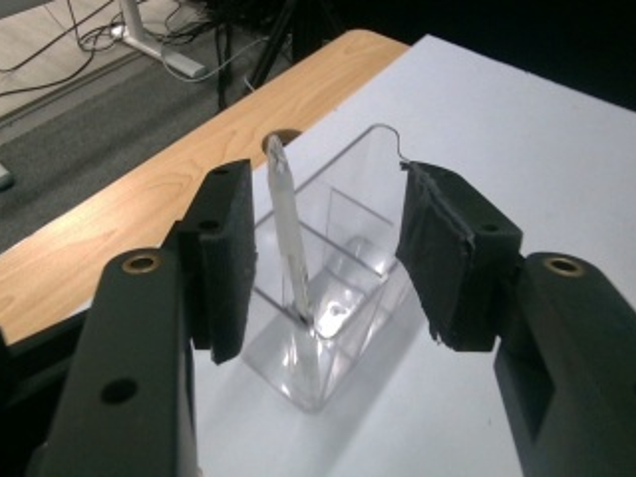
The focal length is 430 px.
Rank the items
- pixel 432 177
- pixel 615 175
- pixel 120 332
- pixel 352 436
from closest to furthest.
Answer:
pixel 120 332
pixel 432 177
pixel 352 436
pixel 615 175

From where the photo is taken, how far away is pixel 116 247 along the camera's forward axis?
328mm

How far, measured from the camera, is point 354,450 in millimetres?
233

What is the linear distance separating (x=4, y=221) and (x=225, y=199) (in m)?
1.286

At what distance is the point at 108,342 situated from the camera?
0.059 meters

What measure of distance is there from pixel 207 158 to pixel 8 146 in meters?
1.233

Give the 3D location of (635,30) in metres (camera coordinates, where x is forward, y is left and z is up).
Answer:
(0.924, -0.661, 0.434)

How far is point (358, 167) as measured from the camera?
25.5cm

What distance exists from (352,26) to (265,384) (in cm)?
137.8

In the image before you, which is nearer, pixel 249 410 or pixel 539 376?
pixel 539 376

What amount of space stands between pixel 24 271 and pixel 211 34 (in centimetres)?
173.3

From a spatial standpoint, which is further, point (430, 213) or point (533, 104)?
point (533, 104)

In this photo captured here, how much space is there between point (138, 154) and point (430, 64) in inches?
41.53

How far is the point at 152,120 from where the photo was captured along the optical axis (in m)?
1.398

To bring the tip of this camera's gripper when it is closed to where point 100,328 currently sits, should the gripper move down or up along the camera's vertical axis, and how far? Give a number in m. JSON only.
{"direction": "down", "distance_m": 0.018}

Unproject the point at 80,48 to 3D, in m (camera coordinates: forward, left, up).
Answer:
(1.645, 0.934, 0.746)

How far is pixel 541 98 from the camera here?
1.502 feet

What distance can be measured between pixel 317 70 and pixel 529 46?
2.692 feet

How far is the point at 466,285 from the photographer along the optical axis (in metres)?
0.088

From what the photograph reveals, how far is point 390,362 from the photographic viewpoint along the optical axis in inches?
10.43

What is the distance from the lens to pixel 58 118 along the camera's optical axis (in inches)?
54.07

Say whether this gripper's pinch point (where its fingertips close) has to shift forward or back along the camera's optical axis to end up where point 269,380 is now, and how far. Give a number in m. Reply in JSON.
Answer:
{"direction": "forward", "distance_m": 0.143}

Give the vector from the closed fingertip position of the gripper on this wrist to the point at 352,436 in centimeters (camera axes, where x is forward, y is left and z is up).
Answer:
(12.9, -1.9, -11.3)

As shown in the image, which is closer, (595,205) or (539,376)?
(539,376)

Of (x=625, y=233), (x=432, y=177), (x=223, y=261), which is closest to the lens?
(x=223, y=261)

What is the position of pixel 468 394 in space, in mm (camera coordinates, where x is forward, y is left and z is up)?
(256, -88, -92)

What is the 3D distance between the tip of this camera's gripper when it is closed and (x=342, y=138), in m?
0.302
